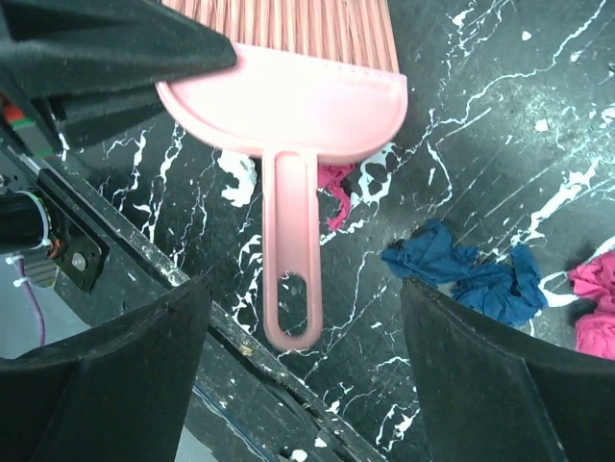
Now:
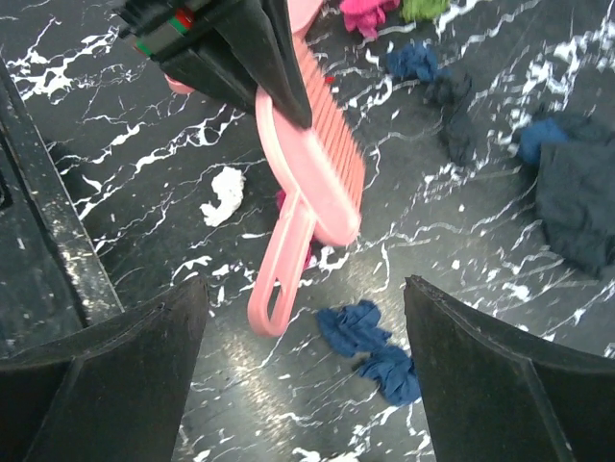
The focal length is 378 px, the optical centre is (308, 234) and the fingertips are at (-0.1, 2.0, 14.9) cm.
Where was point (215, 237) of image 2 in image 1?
[254, 213]
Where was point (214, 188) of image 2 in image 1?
[224, 169]
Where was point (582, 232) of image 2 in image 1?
out of view
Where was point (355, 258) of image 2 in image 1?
[399, 176]
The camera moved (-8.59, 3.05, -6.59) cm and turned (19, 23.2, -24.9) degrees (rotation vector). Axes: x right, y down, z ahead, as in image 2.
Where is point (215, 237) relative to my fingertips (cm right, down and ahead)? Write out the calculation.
In image 1: (254, 213)
Lens distortion: small
With the camera's turn undone = (254, 213) rotated by (-19, -23.2, 24.9) degrees = (65, 282)
Disparity in x = 65 - 215 = -150 px
Pixels from centre = 65 - 308 = -243 px
Depth = (focal length · move right - pixels from centre · move ahead) / disparity = (378 · (-8.59) - (-243) · (-6.59)) / (-150) = (-3247.02 - 1601.37) / (-150) = -4848.39 / (-150) = 32.3 cm
Right of the camera = (x - centre x) · depth / focal length = (215 - 308) · 32.3 / 378 = -7.9 cm
Down from the camera = (y - centre y) · depth / focal length = (237 - 234) · 32.3 / 378 = 0.3 cm
Offset = (right, down, depth) - fingertips = (-7.9, 0.3, 32.3) - (-0.1, 2.0, 14.9) = (-7.8, -1.7, 17.4) cm
Would the fingertips close on that exact spot? no
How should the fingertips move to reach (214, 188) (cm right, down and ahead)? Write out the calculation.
In image 1: (224, 169)
Lens distortion: small
With the camera's turn undone = (224, 169) rotated by (-19, -23.2, 24.9) degrees = (60, 221)
Disparity in x = 60 - 214 = -154 px
Pixels from centre = 60 - 308 = -248 px
Depth = (focal length · move right - pixels from centre · move ahead) / disparity = (378 · (-8.59) - (-248) · (-6.59)) / (-154) = (-3247.02 - 1634.32) / (-154) = -4881.34 / (-154) = 31.7 cm
Right of the camera = (x - centre x) · depth / focal length = (214 - 308) · 31.7 / 378 = -7.9 cm
Down from the camera = (y - centre y) · depth / focal length = (188 - 234) · 31.7 / 378 = -3.9 cm
Offset = (right, down, depth) - fingertips = (-7.9, -3.9, 31.7) - (-0.1, 2.0, 14.9) = (-7.8, -5.9, 16.8) cm
Would the fingertips close on that exact spot? no
